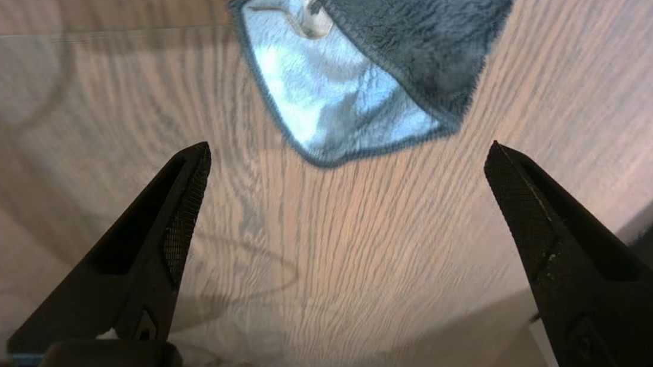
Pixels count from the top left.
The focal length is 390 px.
Input: How far does the camera sit from point (299, 280)?
a. 23 inches
b. 9 inches
c. 5 inches
d. 14 inches
Output: d.
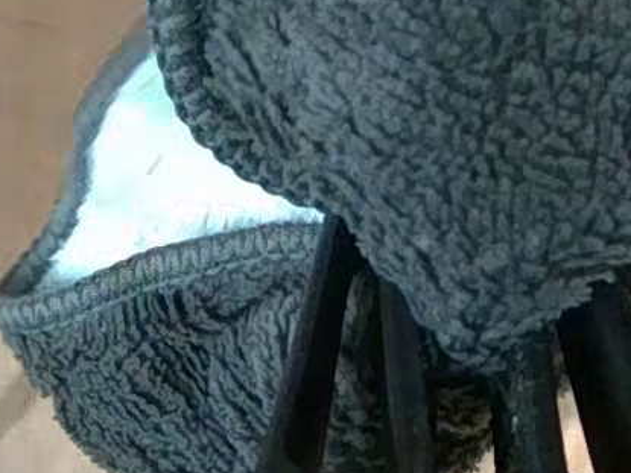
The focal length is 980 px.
Input: How far does the camera sit from point (181, 304)?
a. 3 inches
b. 11 inches
c. 21 inches
d. 6 inches
Output: d.
